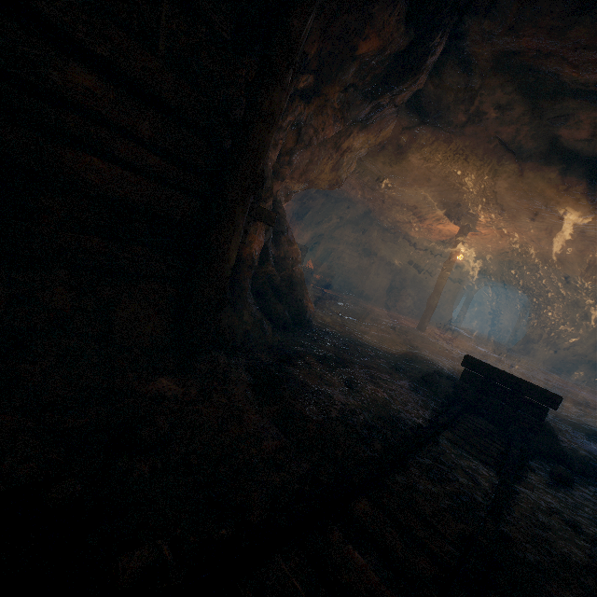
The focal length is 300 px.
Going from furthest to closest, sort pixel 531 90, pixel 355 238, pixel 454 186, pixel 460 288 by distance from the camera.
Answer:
pixel 460 288
pixel 355 238
pixel 454 186
pixel 531 90

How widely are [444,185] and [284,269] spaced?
5.59 meters

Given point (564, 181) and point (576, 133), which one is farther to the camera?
point (564, 181)

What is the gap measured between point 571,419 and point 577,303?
1646cm

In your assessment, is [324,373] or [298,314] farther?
[298,314]

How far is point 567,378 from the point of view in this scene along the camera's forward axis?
15508 millimetres

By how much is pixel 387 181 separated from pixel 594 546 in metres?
9.48

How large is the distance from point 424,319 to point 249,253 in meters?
10.9

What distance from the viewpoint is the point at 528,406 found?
4004 millimetres

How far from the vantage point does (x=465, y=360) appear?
4500 millimetres

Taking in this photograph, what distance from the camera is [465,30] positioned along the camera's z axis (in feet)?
13.3

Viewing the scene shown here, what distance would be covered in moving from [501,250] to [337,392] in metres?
15.5

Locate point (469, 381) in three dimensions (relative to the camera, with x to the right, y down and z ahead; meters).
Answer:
(2.55, 1.24, 4.44)

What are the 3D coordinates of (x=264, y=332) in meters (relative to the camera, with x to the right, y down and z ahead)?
(-0.50, 0.50, 4.39)

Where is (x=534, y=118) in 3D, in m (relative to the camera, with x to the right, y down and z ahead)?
(4.17, -3.19, 5.28)

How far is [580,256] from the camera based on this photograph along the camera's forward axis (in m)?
12.4

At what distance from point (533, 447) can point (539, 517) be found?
6.34 ft

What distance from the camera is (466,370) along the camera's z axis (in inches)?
176

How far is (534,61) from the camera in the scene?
13.4ft

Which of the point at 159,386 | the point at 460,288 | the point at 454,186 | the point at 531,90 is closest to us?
the point at 159,386

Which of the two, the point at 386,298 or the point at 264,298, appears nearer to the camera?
the point at 264,298

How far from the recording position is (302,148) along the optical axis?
5.81 m

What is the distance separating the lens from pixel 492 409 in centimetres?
424
